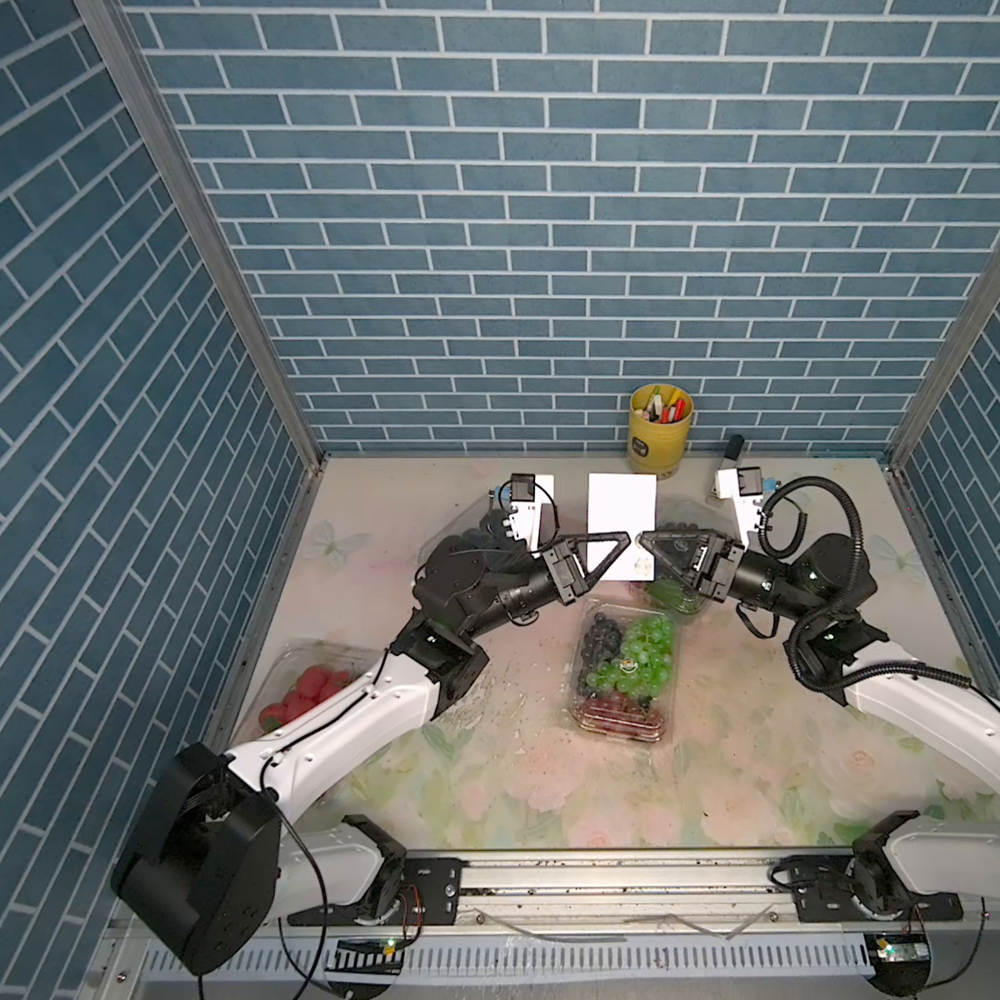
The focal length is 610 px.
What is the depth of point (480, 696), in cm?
91.6
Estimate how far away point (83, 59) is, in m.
0.700
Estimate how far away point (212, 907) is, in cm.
40.1
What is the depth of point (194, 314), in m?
0.901
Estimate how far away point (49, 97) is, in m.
0.651
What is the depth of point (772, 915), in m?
0.736
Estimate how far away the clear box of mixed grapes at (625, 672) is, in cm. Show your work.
Opposite edges: (622, 740), (628, 605)
Physical size ~ 20.3 cm
Apparent size = sqrt((628 - 622)**2 + (740 - 605)**2) = 135 px
Distance = focal length * physical size / apparent size = 610 * 20.3 / 135 = 91.7 cm
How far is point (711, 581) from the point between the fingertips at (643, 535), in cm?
9.4
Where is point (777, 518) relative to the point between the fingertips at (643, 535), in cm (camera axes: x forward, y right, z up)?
-0.7, 14.7, 1.9
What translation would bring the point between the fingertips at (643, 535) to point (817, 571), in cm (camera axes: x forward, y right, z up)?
-10.5, 15.5, -3.0
